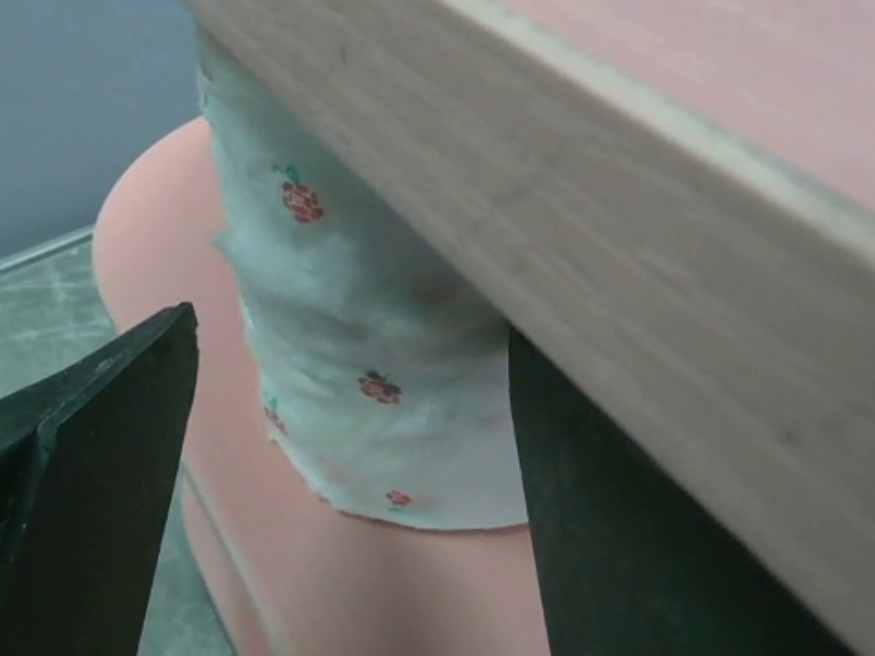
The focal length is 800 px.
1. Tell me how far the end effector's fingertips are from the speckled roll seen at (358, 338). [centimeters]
about 0.3 cm
